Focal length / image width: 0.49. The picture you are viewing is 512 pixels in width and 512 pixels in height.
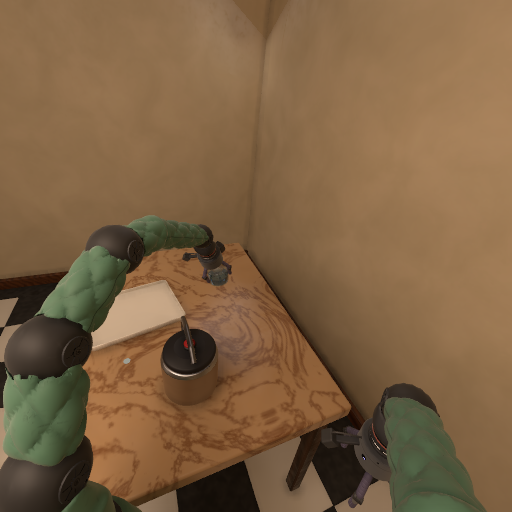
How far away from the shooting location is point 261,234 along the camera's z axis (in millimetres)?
2712

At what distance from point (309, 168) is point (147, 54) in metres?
1.44

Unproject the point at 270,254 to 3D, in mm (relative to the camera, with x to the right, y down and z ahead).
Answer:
(141, -15, 2569)

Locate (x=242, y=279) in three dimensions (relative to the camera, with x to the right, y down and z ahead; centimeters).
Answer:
(-7.6, 13.3, 149.9)

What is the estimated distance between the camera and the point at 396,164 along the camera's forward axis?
1.21 meters

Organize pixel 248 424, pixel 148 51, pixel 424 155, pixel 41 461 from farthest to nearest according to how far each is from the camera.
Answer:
pixel 148 51 → pixel 424 155 → pixel 248 424 → pixel 41 461

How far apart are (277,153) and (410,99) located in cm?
120.7

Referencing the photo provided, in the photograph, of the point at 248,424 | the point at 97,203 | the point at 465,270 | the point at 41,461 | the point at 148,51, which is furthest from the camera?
the point at 97,203

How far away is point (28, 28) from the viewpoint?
5.391ft

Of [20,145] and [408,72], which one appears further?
[20,145]

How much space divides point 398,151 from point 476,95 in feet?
1.05

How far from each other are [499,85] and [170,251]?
1637 millimetres

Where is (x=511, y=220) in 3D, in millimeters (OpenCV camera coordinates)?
(822, -114, 852)

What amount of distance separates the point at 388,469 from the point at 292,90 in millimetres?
2118

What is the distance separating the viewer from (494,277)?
0.91 m

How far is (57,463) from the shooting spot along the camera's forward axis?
0.37 metres

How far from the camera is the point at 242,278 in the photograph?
1507mm

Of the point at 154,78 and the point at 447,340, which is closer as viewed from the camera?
the point at 447,340

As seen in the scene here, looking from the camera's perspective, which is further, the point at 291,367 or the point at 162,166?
the point at 162,166

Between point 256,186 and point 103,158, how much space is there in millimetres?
1355

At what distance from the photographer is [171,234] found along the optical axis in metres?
0.63

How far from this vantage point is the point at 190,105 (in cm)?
218.4

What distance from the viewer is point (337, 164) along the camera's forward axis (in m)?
1.56
